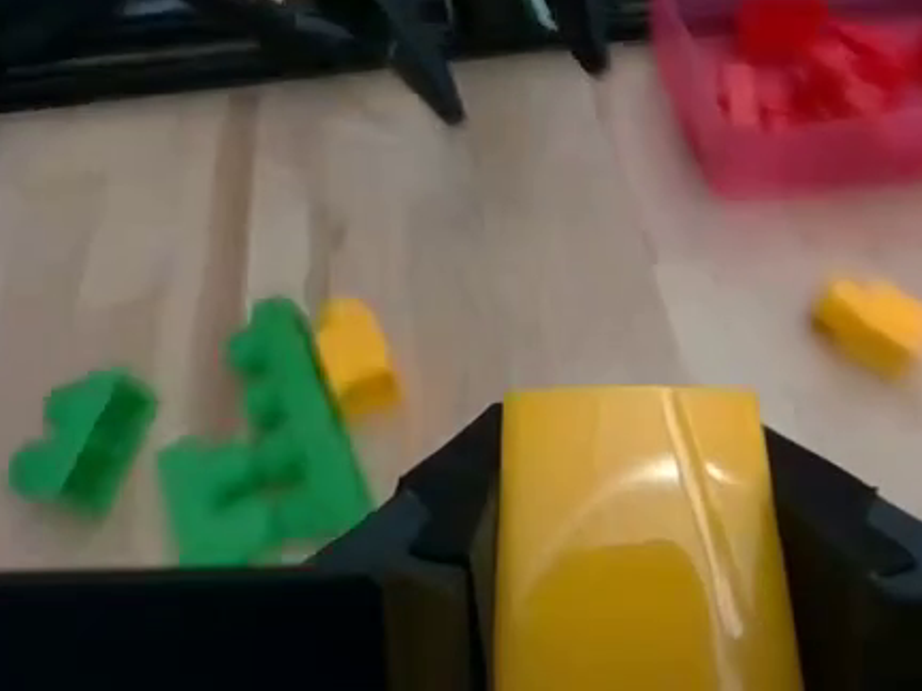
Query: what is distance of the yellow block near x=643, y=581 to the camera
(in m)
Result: ~0.07 meters
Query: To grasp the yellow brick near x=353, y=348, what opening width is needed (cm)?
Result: ~3 centimeters
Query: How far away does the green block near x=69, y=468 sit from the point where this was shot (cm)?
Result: ~31 centimeters
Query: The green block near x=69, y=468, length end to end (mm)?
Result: ~64 millimeters
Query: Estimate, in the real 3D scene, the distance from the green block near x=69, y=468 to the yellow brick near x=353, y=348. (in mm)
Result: ~134 millimeters
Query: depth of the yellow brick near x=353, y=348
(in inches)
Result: ~13 inches
